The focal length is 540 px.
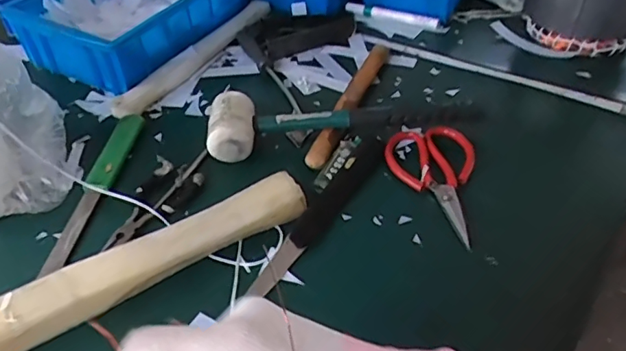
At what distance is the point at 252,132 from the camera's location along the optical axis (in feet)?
1.81

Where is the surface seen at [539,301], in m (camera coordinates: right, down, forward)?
(0.546, 0.304, 1.298)

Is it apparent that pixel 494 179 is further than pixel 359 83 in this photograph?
Yes

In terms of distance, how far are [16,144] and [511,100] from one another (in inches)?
23.44

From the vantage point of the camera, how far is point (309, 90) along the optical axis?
2.121 feet

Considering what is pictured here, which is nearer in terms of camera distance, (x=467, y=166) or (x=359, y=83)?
(x=467, y=166)

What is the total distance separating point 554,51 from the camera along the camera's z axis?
668 mm

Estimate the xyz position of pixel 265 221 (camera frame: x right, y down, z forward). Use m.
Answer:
(-0.041, 0.041, 0.470)

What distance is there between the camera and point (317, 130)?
1.889 ft

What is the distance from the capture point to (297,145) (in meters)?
0.57

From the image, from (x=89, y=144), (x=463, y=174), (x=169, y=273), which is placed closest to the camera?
(x=169, y=273)

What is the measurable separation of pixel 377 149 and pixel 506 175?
471 millimetres

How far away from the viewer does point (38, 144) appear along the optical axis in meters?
0.51

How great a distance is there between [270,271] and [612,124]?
42.3cm

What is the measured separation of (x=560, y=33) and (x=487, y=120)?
0.22 metres

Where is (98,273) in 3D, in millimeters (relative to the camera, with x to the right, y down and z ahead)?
(-169, 77, 424)

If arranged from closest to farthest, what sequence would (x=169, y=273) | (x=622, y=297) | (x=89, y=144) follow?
(x=169, y=273) < (x=89, y=144) < (x=622, y=297)

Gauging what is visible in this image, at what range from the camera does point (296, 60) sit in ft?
2.31

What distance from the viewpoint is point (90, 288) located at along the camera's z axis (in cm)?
41.6

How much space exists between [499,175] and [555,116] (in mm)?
281

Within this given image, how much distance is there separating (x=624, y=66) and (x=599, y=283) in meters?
0.78

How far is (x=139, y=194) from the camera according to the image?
0.52 m
